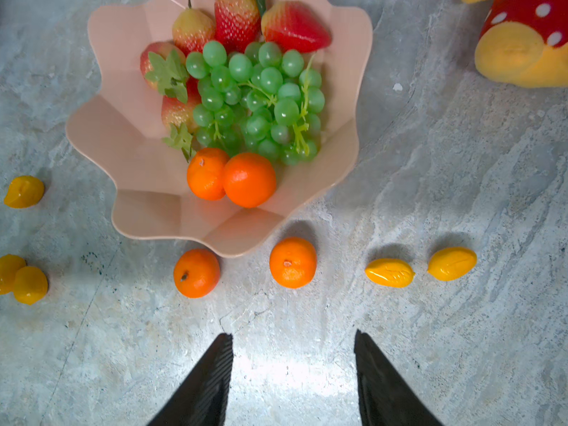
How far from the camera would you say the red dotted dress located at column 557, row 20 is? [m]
I'd say 0.155 m.
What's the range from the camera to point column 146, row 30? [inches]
It's 9.1 in away.
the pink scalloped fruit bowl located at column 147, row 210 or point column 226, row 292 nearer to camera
That's the pink scalloped fruit bowl located at column 147, row 210.
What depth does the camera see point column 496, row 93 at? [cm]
Looks like 21.0 cm.
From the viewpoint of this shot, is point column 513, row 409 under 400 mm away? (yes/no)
Yes
